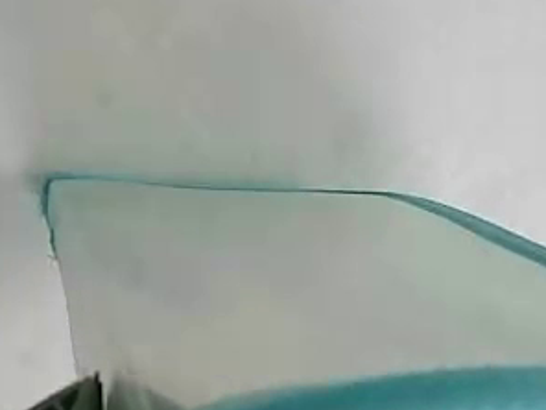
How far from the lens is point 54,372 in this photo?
29.0 cm

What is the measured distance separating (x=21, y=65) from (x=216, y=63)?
75 mm

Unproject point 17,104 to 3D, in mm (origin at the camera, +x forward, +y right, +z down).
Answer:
(304, -95, -38)

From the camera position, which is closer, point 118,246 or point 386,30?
point 118,246

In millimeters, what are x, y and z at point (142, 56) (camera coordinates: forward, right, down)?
(320, -50, -57)

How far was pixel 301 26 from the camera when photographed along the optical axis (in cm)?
33.8

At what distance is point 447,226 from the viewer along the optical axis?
1.056 ft

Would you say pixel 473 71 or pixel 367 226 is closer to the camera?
pixel 367 226

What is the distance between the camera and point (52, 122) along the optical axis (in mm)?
306

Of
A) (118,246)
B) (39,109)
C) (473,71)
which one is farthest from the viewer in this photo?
(473,71)

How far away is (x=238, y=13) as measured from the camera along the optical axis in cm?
33.2

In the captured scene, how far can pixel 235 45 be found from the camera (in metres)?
0.330

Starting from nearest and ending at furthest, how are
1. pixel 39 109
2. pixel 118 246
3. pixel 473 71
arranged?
pixel 118 246
pixel 39 109
pixel 473 71

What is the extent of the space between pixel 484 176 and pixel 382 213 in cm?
5.9

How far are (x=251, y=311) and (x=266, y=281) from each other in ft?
0.038

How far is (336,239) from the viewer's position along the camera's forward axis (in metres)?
0.287

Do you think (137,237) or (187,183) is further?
(187,183)

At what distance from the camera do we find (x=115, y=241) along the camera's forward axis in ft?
0.875

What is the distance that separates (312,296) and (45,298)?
97 millimetres

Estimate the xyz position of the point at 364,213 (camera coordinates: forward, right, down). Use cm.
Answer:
(30.2, 3.2, 0.3)

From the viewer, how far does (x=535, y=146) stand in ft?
1.158

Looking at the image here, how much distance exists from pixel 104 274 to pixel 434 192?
14.2 cm

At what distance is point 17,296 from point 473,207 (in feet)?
0.588
